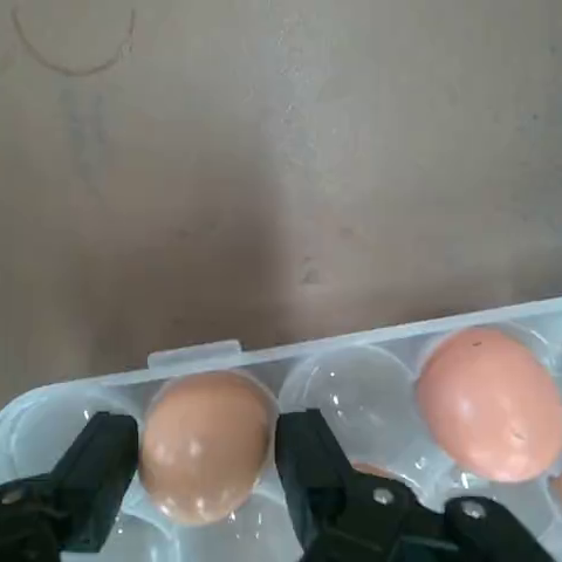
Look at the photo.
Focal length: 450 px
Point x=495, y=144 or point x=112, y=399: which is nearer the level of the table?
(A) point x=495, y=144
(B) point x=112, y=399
(A) point x=495, y=144
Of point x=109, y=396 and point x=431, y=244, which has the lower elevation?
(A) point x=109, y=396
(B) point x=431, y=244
(B) point x=431, y=244
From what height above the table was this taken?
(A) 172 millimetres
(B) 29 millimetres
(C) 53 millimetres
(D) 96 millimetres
(A) 172 millimetres
